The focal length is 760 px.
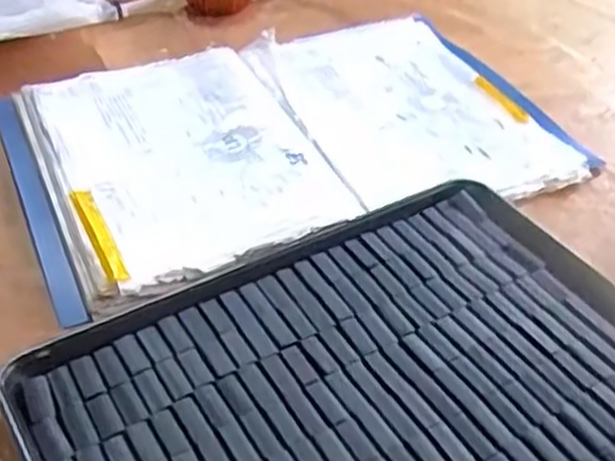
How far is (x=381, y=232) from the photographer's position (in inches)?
22.93

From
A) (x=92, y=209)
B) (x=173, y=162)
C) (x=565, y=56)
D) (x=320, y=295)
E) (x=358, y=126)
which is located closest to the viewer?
(x=320, y=295)

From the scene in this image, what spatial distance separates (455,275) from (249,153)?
212mm

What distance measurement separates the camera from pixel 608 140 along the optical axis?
0.726 metres

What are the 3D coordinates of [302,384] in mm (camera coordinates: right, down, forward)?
(-3, 96, 472)

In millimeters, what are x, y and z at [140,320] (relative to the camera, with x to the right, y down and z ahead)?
(-111, 60, 501)

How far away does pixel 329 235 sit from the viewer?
573mm

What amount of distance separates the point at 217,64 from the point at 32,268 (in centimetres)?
30.9

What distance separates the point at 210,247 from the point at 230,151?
128 mm

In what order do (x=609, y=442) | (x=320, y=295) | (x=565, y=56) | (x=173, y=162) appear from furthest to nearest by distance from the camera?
1. (x=565, y=56)
2. (x=173, y=162)
3. (x=320, y=295)
4. (x=609, y=442)

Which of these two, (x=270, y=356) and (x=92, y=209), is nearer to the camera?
(x=270, y=356)

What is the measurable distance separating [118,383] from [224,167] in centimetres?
23.1

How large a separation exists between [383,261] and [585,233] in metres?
0.186

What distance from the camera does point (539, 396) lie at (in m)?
0.471

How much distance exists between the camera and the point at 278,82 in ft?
2.526

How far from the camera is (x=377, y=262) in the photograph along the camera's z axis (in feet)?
1.831

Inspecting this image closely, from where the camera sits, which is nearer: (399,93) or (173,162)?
(173,162)

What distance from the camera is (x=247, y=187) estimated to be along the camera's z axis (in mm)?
614

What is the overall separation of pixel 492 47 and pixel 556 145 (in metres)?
0.200

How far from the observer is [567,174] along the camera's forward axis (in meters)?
0.664

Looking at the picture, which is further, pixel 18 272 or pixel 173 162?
pixel 173 162

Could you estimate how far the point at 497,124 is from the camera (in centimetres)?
72.5

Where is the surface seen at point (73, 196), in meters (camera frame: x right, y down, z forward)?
(-0.184, -0.026, 0.593)
